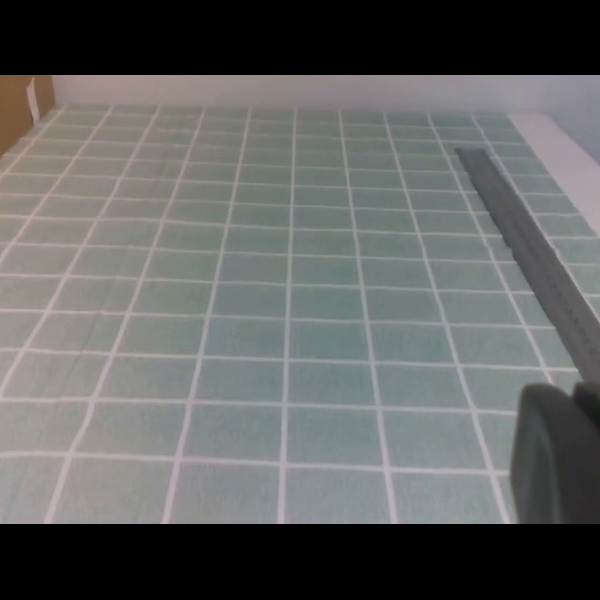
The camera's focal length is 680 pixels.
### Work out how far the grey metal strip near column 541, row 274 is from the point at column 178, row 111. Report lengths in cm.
approx. 43.9 cm

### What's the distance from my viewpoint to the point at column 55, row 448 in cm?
approx. 32.3 cm

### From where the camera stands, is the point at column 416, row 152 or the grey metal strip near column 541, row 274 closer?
the grey metal strip near column 541, row 274

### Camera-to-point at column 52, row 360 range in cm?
approx. 37.9 cm

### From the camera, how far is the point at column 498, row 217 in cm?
approx. 55.1 cm

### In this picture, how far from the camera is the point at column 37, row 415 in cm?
approx. 34.2 cm

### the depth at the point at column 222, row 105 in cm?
approx. 76.0 cm

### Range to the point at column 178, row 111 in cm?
approx. 74.1 cm

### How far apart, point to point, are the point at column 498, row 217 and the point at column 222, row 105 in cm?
approx. 35.2 cm

